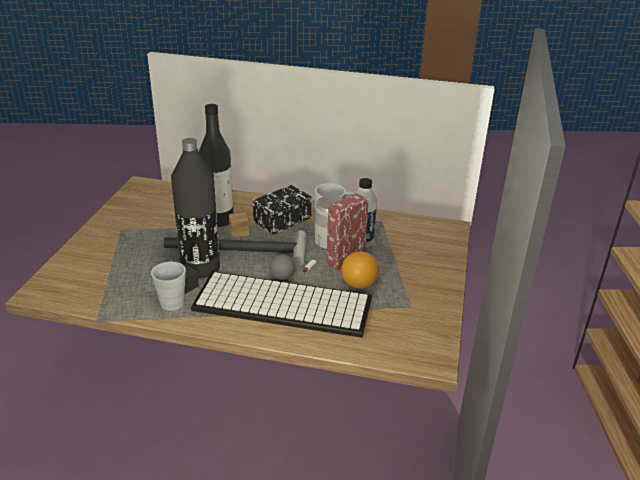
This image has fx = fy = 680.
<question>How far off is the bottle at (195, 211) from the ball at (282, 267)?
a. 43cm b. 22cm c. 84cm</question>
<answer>b. 22cm</answer>
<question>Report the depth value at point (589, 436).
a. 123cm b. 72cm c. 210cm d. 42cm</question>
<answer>c. 210cm</answer>
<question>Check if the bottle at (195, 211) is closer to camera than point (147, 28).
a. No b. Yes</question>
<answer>b. Yes</answer>
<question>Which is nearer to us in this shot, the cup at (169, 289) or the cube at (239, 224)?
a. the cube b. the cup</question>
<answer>b. the cup</answer>
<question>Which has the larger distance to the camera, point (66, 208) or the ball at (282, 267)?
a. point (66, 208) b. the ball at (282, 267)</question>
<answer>a. point (66, 208)</answer>
